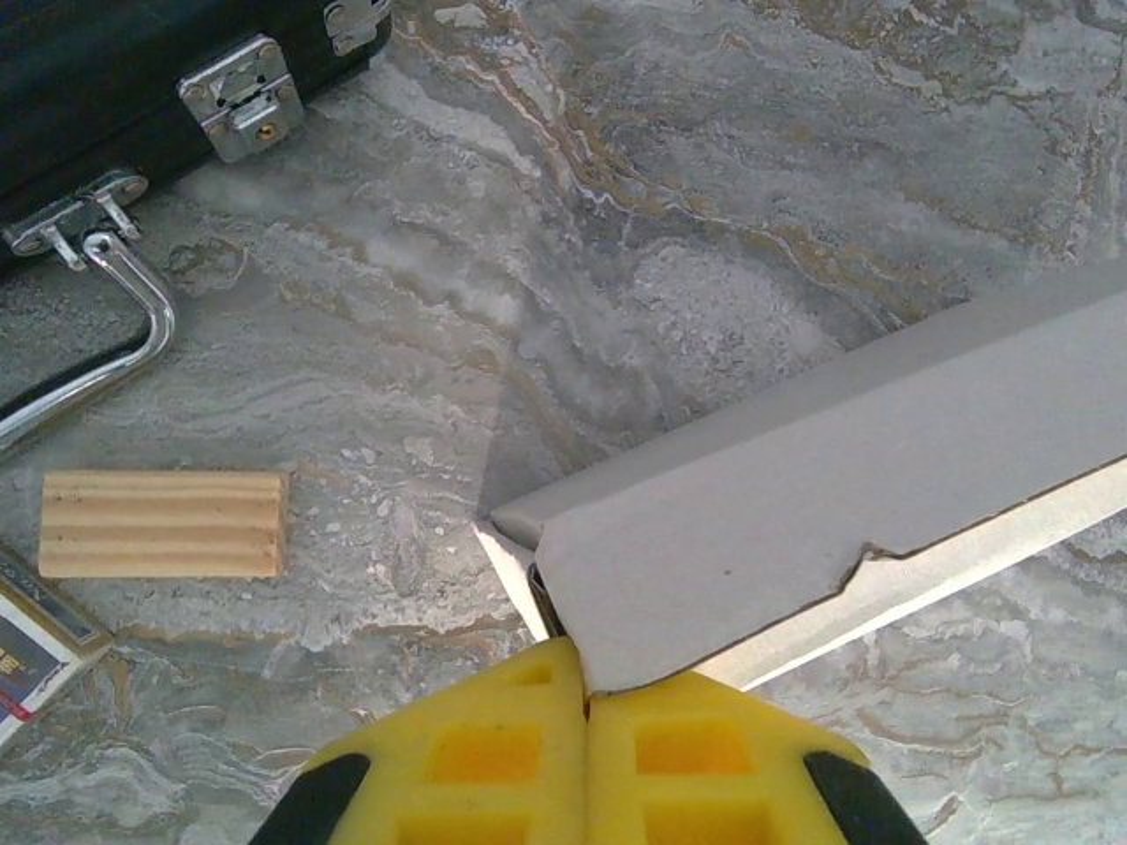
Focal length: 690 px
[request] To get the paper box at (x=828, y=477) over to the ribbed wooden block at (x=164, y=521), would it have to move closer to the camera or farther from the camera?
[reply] farther
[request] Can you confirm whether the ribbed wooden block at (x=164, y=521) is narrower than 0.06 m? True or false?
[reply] true
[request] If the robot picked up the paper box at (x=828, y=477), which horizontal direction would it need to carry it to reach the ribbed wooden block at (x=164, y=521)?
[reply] left
